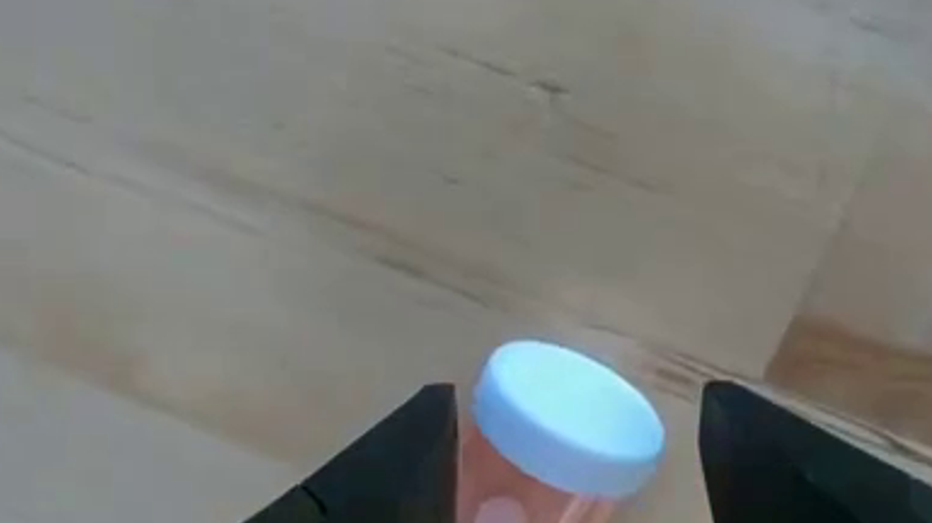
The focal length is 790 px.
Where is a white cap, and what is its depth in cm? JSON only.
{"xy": [567, 417], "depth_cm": 11.0}
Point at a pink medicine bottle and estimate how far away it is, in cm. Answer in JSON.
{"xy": [538, 497], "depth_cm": 11.9}
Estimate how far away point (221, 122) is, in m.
0.118
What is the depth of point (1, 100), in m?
0.122
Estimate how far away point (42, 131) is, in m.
0.122
